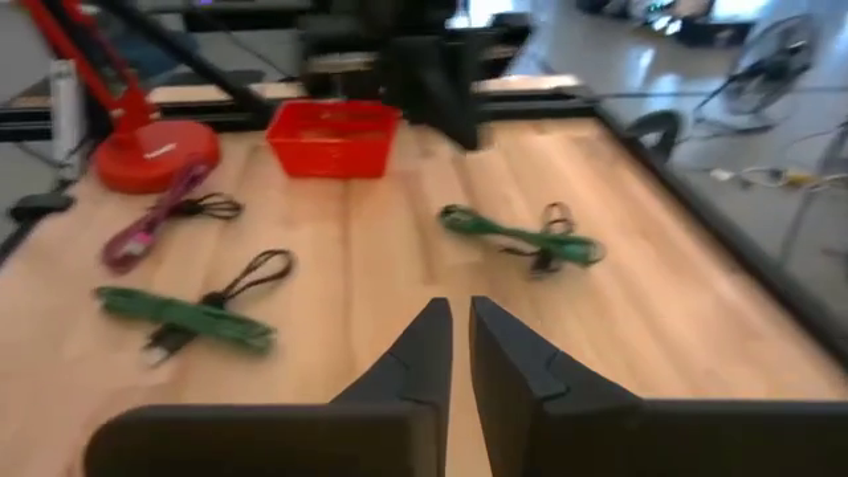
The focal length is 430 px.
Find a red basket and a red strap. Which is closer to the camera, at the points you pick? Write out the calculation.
Red basket: pixel (334, 145), depth ~ 49.5 cm
Red strap: pixel (127, 247), depth ~ 40.7 cm
Compare the depths: 40.7 < 49.5
Closer to the camera: red strap
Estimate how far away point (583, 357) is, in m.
0.344
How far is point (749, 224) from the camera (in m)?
1.858
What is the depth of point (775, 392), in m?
0.323
